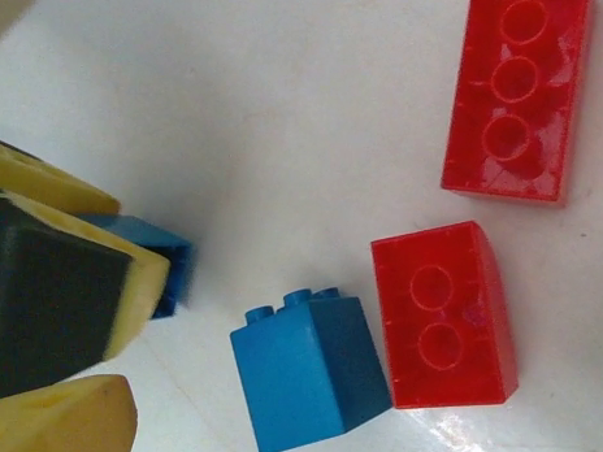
(1) I'm curious how wide the small red brick at (441,313) is.
Solution: 3.6 centimeters
(2) The small red brick at (441,313) from the long red brick at (519,78), distance?
Solution: 6.8 centimeters
